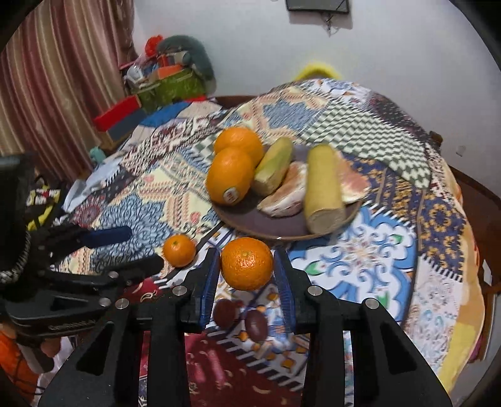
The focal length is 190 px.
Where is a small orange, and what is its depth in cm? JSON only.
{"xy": [247, 263], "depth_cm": 11.2}
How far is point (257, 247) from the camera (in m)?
0.120
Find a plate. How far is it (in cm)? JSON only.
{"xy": [250, 225], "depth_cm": 19.7}
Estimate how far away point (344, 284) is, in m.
0.144
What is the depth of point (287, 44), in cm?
94.6
